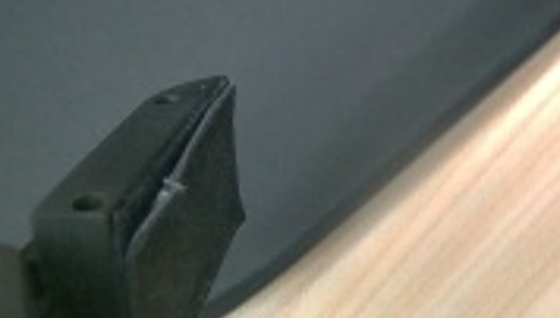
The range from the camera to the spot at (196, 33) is 0.175 m.
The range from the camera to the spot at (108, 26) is 0.178 m.
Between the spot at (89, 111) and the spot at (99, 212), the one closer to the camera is the spot at (99, 212).
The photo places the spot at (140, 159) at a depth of 0.081 m.
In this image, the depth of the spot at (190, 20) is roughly 0.175 m.
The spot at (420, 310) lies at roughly 0.169 m from the camera.
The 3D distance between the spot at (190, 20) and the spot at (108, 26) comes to 0.020 m.
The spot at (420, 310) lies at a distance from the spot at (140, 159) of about 0.108 m.
